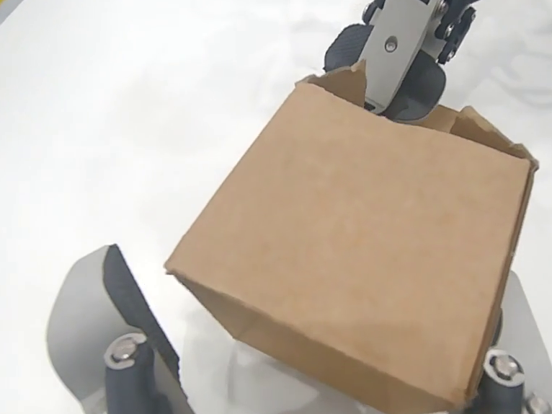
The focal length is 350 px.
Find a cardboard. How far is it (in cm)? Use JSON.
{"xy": [355, 249], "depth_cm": 9.5}
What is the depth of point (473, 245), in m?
0.095
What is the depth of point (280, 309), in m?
0.089
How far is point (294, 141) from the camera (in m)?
0.113
